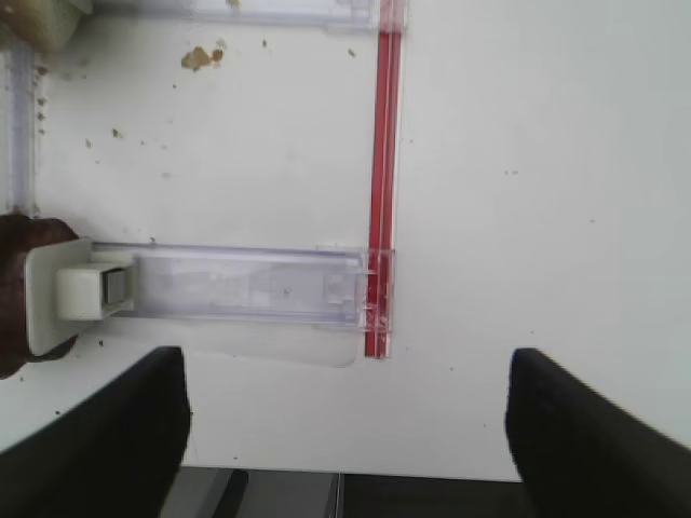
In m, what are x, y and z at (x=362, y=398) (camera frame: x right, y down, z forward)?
(0.006, 0.074, 0.251)

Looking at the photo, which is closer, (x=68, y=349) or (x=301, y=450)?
(x=68, y=349)

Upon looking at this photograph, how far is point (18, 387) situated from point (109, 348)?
47mm

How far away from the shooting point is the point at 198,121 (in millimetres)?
240

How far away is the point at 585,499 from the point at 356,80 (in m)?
0.194

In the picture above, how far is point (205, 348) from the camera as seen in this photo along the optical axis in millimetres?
249

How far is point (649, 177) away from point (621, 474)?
205mm

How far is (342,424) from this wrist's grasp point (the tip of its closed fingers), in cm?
14.3

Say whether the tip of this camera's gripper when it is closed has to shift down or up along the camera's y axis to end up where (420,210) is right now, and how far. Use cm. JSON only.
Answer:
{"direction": "up", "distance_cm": 4.8}

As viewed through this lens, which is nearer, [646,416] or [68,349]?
[68,349]

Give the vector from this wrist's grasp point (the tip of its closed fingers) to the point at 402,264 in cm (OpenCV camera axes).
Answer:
(2.5, -2.3, 12.6)

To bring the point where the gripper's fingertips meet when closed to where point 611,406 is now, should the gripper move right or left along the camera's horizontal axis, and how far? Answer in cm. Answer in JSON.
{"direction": "right", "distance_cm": 4.5}

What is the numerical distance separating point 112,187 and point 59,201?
0.98 inches

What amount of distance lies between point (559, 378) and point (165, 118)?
20.3 cm

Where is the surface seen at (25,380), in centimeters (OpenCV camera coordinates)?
(-15.1, 6.5, 24.9)

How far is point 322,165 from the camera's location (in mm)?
241

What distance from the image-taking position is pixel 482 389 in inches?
9.87

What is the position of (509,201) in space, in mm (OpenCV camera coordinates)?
(74, -19, 243)

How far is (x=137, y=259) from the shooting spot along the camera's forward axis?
0.802ft

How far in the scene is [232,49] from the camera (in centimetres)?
23.7

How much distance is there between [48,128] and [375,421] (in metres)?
0.202

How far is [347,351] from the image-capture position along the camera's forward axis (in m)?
0.249

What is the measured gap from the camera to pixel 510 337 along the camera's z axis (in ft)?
0.816

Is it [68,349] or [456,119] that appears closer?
[68,349]

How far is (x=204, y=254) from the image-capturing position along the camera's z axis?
24.5 cm
